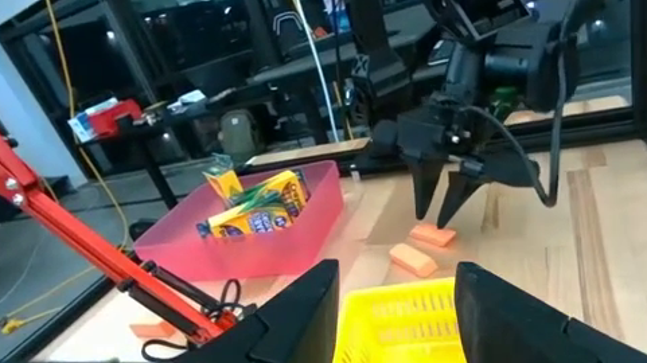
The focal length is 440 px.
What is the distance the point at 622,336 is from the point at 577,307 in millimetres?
43

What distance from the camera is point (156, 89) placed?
158.00 inches

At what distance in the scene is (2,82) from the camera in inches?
171.69

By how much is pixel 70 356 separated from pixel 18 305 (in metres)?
2.906

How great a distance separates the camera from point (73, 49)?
4139 mm

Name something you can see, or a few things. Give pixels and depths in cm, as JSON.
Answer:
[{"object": "yellow tray", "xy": [400, 359], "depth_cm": 35.7}]

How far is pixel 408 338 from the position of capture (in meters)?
0.363

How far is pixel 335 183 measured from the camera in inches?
25.18

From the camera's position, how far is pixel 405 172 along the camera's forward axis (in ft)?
2.314

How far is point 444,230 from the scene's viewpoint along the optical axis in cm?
50.1

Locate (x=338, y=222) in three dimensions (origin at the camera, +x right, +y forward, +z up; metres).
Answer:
(0.022, 0.622, -0.059)

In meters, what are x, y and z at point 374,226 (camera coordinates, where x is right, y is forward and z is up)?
(0.070, 0.581, -0.061)

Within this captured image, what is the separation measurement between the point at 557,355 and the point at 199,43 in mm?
3997

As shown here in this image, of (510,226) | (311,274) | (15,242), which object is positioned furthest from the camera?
(15,242)

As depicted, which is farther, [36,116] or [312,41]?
[36,116]

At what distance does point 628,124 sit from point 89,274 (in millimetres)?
3182

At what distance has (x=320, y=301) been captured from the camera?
0.080 m

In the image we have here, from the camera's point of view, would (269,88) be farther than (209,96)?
No
